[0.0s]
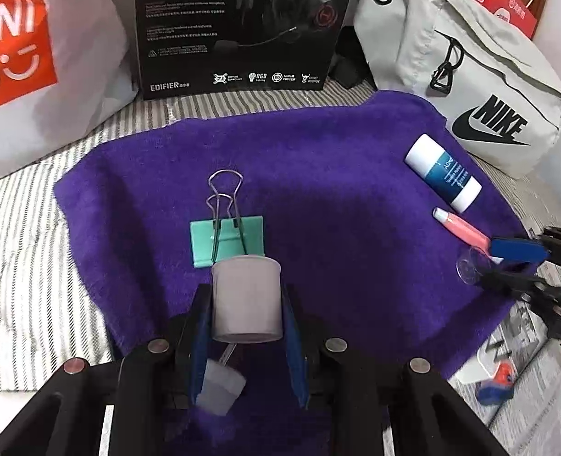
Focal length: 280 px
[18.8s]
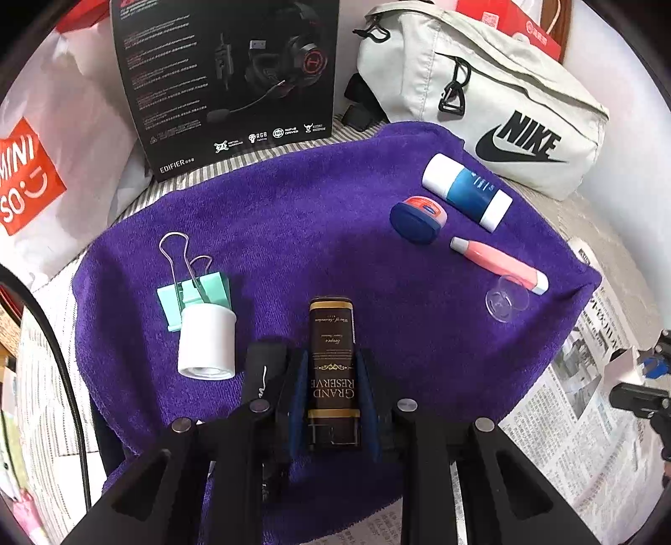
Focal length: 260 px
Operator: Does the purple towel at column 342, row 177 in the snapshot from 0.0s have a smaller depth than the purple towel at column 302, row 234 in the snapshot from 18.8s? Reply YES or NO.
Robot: NO
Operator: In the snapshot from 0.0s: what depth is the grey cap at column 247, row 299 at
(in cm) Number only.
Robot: 10.2
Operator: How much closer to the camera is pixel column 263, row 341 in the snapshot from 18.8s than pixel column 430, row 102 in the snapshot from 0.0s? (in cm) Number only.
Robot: 14.5
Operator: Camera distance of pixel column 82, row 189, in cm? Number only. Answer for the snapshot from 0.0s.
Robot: 13.3
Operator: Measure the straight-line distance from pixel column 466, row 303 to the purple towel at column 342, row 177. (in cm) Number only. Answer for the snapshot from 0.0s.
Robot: 14.4
